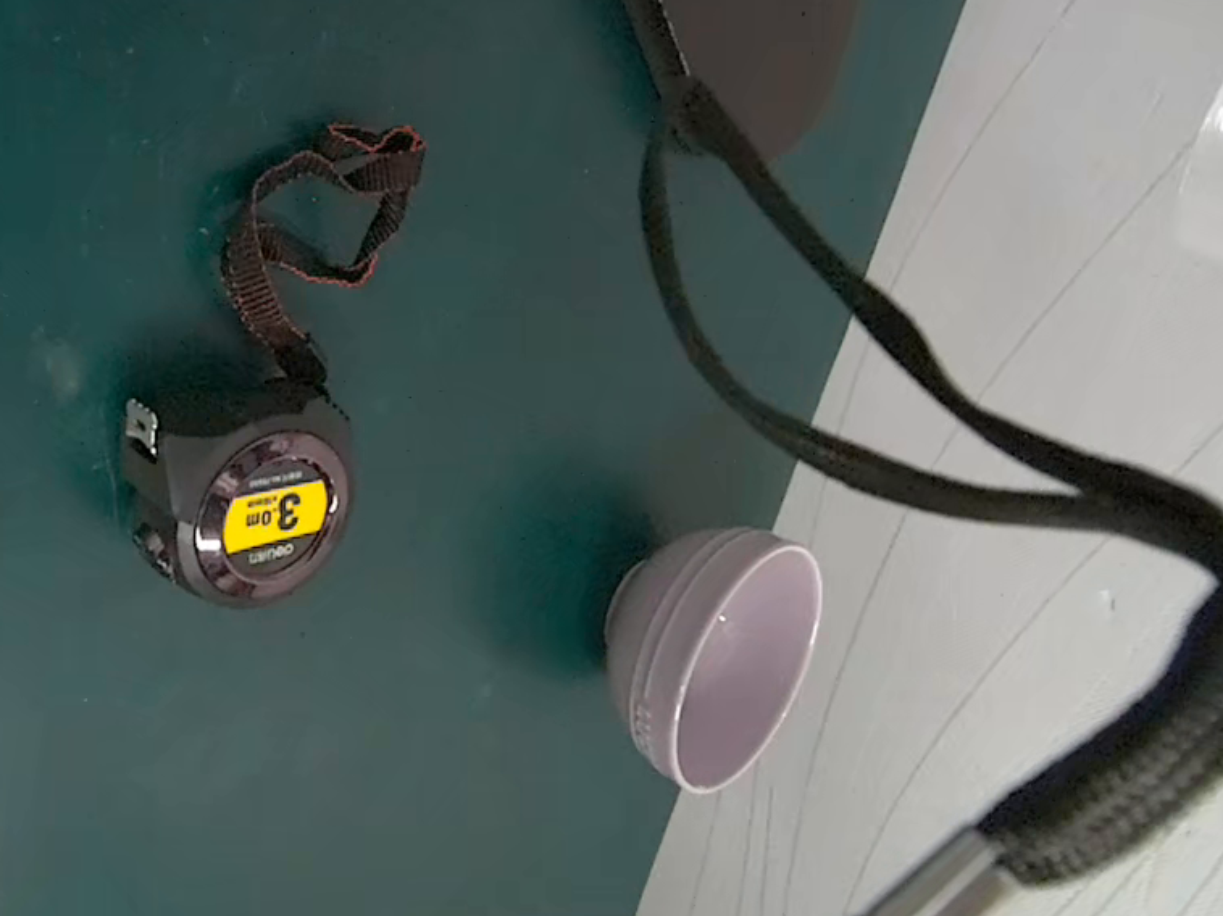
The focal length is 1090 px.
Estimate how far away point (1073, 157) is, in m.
0.562
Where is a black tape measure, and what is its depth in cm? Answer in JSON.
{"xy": [236, 466], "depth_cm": 29.2}
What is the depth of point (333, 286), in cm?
33.0
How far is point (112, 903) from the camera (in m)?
0.350
